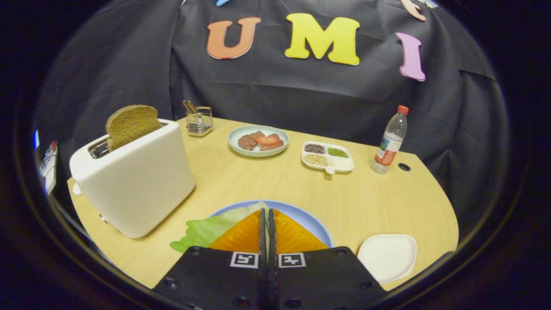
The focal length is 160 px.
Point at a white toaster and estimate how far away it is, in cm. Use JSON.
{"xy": [144, 188], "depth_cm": 17.1}
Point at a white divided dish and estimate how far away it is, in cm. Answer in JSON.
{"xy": [341, 163], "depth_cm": 42.9}
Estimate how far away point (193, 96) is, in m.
0.829
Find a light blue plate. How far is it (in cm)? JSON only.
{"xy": [303, 218], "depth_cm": 23.3}
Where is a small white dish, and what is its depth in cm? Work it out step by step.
Position in the image: (244, 130)
Edge pixels: (228, 141), (288, 141)
Apparent size = 288 − 228 = 60 px
True size ≈ 20.4 cm
Depth = focal length × true size ÷ apparent size = 160 × 20.4 ÷ 60 = 54.4 cm
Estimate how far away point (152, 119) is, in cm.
20.1
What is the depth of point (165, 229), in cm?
18.5
